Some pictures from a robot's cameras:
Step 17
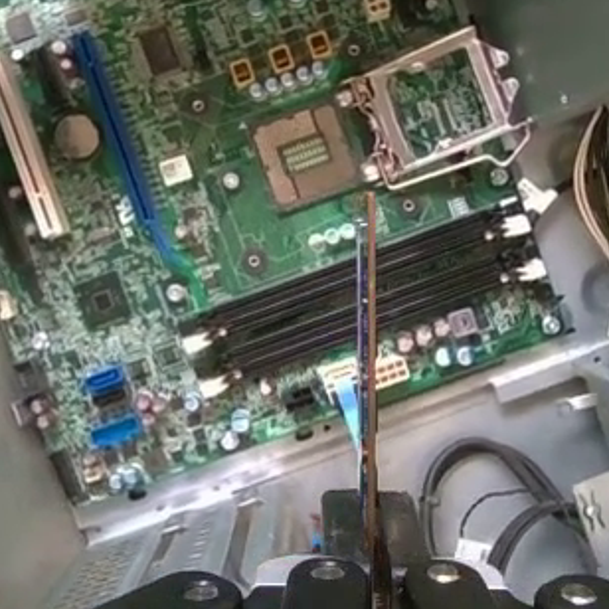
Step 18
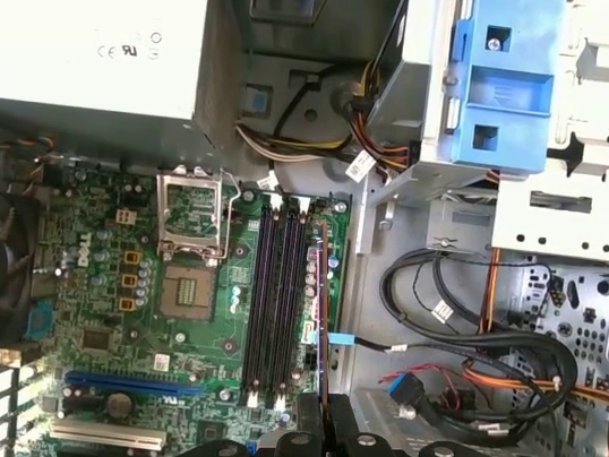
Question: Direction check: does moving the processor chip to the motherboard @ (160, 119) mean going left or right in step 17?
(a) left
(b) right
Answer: (a) left

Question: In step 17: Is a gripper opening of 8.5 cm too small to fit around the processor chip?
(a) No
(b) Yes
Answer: (a) No

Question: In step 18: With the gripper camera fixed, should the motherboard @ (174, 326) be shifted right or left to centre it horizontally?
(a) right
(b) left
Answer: (a) right

